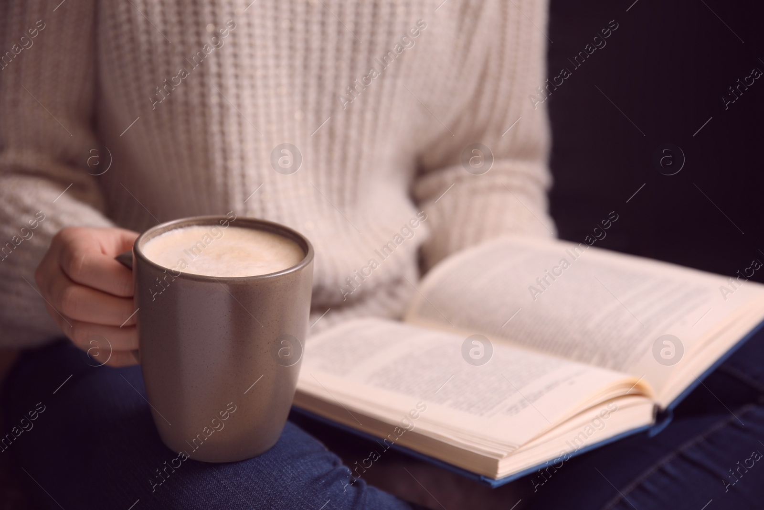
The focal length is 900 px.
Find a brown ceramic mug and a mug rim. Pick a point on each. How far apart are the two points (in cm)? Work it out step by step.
Brown ceramic mug: pixel (221, 347), depth: about 43.0 cm
Mug rim: pixel (214, 222), depth: about 47.0 cm
Difference in the image plane: about 6.2 cm
Depth difference = 47.0 - 43.0 = 4.0 cm
Straight-line distance = sqrt(difference in the image plane^2 + depth difference^2) = sqrt(6.2^2 + 4.0^2) = 7.4 cm
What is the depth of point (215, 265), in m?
0.433
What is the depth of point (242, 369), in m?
0.438
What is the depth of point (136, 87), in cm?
62.6
